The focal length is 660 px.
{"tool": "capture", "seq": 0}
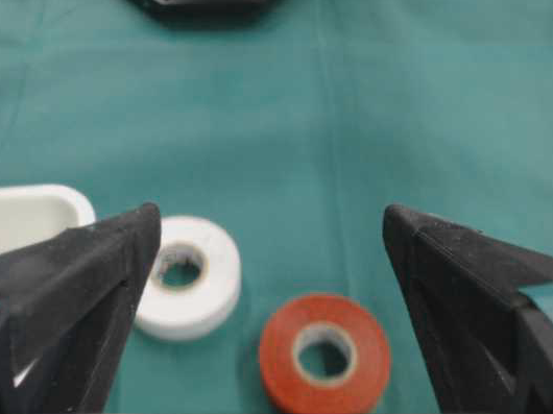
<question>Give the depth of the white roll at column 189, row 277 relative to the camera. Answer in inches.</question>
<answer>~17 in</answer>
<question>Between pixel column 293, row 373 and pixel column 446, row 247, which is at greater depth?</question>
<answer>pixel column 293, row 373</answer>
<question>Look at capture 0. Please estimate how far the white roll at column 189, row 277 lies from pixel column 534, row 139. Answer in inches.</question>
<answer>~11 in</answer>
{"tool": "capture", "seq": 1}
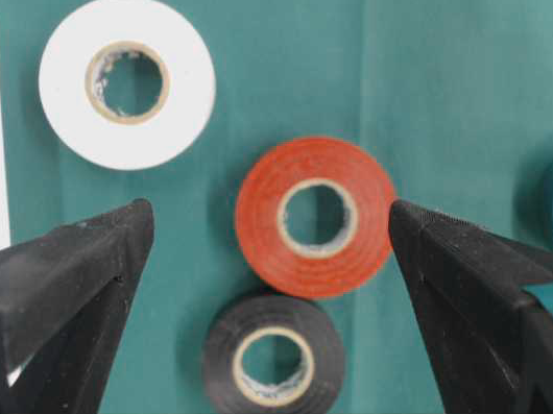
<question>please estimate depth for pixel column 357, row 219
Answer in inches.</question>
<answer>~12 in</answer>
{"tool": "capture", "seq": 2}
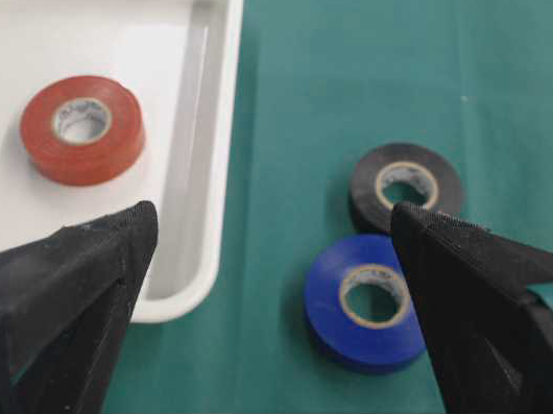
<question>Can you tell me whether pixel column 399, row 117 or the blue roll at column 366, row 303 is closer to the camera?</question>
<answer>the blue roll at column 366, row 303</answer>
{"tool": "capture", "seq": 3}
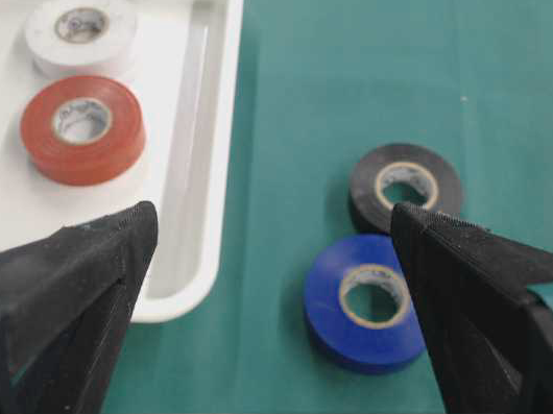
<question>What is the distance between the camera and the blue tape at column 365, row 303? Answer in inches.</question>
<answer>~15 in</answer>
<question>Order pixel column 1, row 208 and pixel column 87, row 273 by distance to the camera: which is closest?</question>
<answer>pixel column 87, row 273</answer>
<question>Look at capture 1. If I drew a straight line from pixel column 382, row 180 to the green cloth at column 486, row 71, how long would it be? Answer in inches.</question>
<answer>~3 in</answer>
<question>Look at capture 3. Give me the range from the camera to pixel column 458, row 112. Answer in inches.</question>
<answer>~18 in</answer>
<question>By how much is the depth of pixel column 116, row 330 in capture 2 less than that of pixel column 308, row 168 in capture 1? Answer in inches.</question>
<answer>6 in</answer>
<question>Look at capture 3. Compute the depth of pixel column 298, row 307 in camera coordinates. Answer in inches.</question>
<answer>~15 in</answer>
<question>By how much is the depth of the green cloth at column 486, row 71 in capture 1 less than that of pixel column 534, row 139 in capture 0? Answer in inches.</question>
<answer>8 in</answer>
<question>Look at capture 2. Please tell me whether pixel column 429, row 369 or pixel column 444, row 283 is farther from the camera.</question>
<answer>pixel column 429, row 369</answer>
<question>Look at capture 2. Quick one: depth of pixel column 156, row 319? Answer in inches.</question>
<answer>~13 in</answer>
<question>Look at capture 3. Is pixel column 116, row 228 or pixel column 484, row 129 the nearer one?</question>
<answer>pixel column 116, row 228</answer>
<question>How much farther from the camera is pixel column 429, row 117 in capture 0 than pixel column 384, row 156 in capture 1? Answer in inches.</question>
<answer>8 in</answer>
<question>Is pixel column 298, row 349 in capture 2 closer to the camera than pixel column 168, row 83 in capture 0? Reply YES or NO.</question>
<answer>YES</answer>
